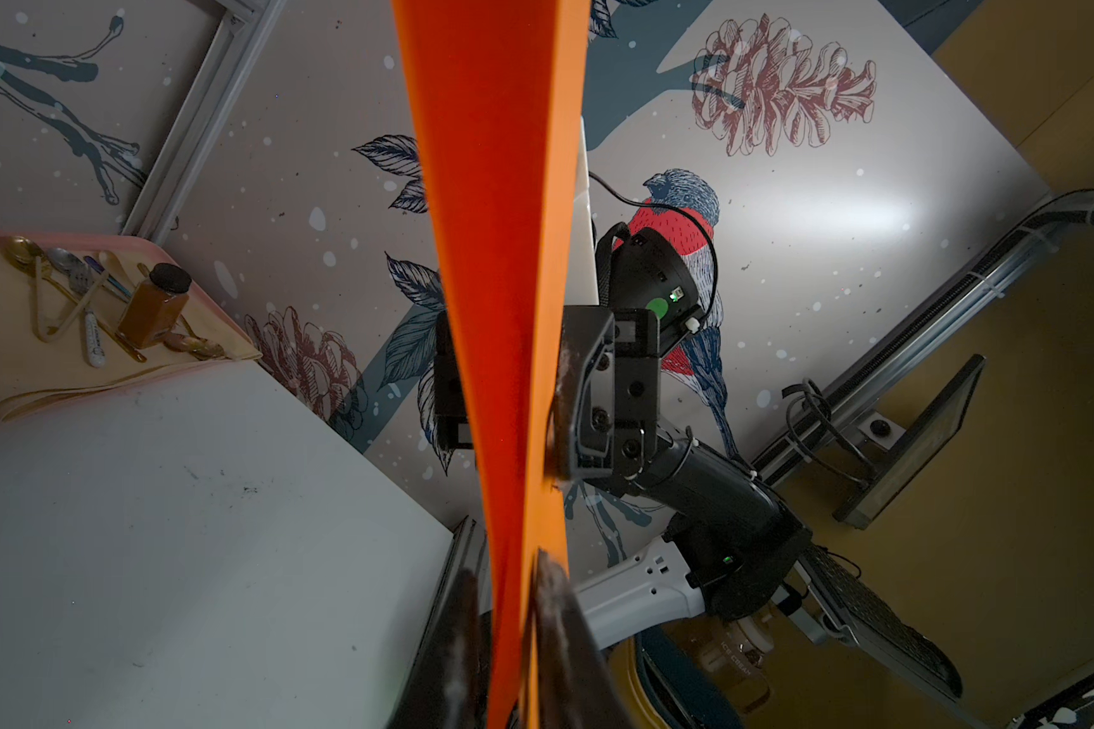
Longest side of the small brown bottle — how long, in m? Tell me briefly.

It's about 0.117 m long.

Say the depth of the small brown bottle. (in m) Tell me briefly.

Roughly 0.547 m.

